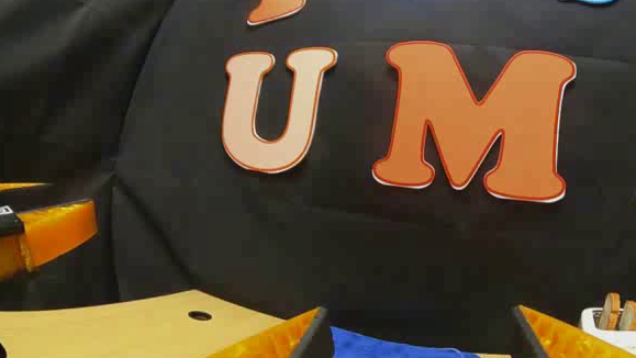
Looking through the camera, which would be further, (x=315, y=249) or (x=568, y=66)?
(x=315, y=249)

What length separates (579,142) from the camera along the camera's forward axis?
47.3cm

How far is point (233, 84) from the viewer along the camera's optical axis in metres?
0.792

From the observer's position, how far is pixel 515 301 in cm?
52.9

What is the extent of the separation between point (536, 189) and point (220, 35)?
2.766 feet

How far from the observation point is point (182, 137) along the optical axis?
0.845m

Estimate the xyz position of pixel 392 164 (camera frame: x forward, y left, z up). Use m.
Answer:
(0.624, -0.135, 0.030)

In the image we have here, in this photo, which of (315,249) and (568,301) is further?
(315,249)

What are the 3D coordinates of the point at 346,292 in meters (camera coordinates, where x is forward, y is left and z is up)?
(0.673, -0.046, -0.258)

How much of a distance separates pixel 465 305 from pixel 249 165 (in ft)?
1.783

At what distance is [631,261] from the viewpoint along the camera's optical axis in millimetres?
423

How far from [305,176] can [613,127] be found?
59.7cm

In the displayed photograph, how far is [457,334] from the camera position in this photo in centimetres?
57.9

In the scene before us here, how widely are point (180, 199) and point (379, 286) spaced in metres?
0.536

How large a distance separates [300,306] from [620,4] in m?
0.996

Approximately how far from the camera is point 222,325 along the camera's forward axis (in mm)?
669

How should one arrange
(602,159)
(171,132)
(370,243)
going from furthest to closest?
(171,132)
(370,243)
(602,159)

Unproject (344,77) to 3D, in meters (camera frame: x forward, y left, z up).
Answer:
(0.679, -0.046, 0.230)

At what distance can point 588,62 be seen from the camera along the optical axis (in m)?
0.460

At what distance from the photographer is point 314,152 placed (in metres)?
0.698

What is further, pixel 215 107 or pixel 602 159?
pixel 215 107

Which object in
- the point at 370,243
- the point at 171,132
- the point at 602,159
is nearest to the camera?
the point at 602,159

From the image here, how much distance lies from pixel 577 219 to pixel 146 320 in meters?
0.867
